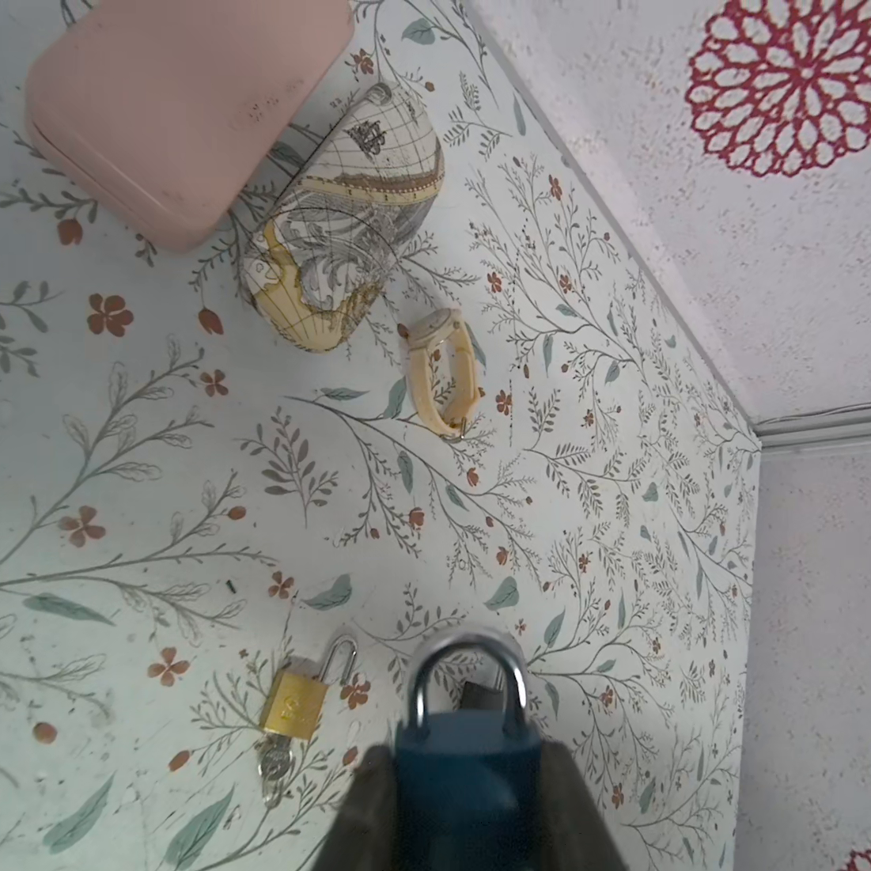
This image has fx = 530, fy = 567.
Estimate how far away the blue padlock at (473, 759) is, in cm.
8.5
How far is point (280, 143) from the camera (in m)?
0.275
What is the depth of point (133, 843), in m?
0.206
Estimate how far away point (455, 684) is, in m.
0.325
